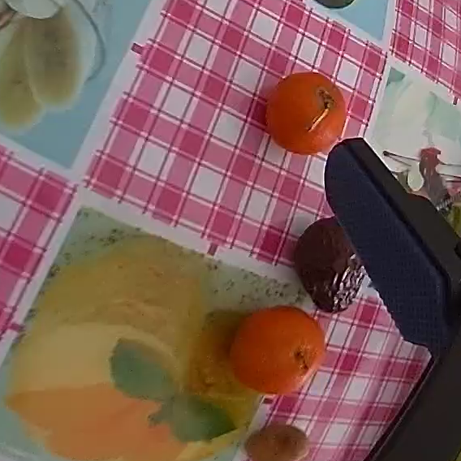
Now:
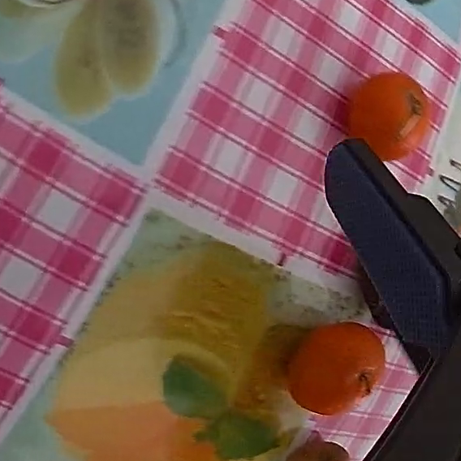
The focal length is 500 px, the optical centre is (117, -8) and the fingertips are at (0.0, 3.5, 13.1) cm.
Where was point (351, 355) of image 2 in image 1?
[290, 337]
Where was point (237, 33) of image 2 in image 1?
[153, 48]
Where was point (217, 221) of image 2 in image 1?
[144, 215]
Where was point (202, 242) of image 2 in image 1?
[133, 235]
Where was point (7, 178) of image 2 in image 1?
out of view
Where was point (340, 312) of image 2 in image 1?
[279, 298]
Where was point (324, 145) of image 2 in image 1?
[245, 144]
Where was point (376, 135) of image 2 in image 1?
[290, 131]
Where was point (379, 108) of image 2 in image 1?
[290, 106]
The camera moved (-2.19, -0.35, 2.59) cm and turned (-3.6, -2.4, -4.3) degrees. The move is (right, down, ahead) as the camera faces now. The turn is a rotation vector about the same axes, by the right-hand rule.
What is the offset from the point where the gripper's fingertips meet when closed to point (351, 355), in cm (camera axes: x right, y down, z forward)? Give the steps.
Same point in image 1: (290, 337)
Lens distortion: too large to triangulate
Depth ≈ 12.4 cm
Right of the camera ≈ 8.0 cm
Down from the camera ≈ 12.5 cm
From the fingertips = (right, down, depth) - fingertips = (8.0, 12.5, 12.4) - (0.0, 3.5, 13.1) = (8.0, 9.0, -0.7) cm
Would closing now pinch that exact spot? no
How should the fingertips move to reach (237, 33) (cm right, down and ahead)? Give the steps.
Same point in image 1: (153, 48)
Lens distortion: small
Without the rotation = (153, 48) rotated by (3.6, 2.4, 4.3) degrees = (171, 20)
Parallax in x = 171 - 237 = -66 px
Pixels from centre = 171 - 117 = 54 px
Depth = (focal length * move right - pixels from centre * move ahead) / parallax = (500 * (-2.19) - 54 * 2.59) / (-66) = (-1095 - 139.86) / (-66) = -1234.86 / (-66) = 18.7 cm
Right of the camera = (x - centre x) * depth / focal length = (237 - 117) * 18.7 / 500 = 4.5 cm
Down from the camera = (y - centre y) * depth / focal length = (33 - (-8)) * 18.7 / 500 = 1.5 cm
From the fingertips = (right, down, depth) - fingertips = (4.5, 1.5, 18.7) - (0.0, 3.5, 13.1) = (4.5, -2.0, 5.6) cm
Would closing now pinch that exact spot? no
